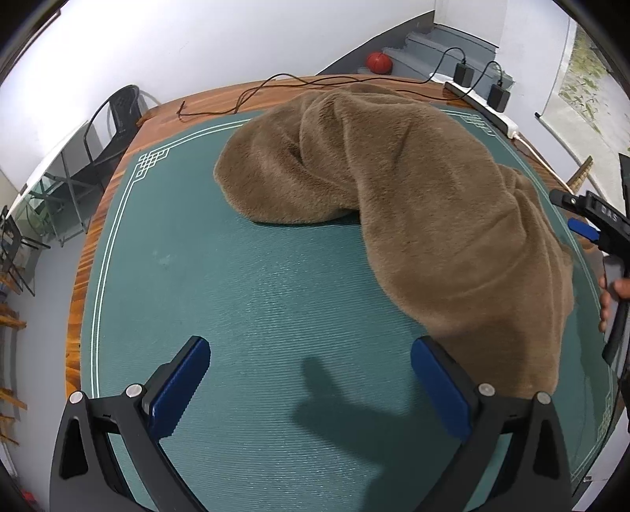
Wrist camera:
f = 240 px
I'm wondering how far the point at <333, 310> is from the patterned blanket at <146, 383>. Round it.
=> This photo doesn't show any patterned blanket.
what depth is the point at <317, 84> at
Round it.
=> 43 cm
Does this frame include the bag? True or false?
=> false
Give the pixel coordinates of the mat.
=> <244, 284>
